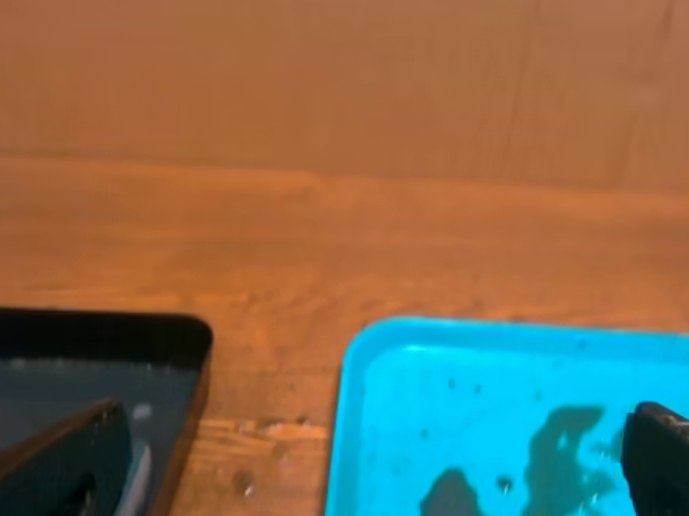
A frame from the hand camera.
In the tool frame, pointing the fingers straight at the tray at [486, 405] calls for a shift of 7 centimeters right and 15 centimeters down.
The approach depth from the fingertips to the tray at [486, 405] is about 16 centimeters.
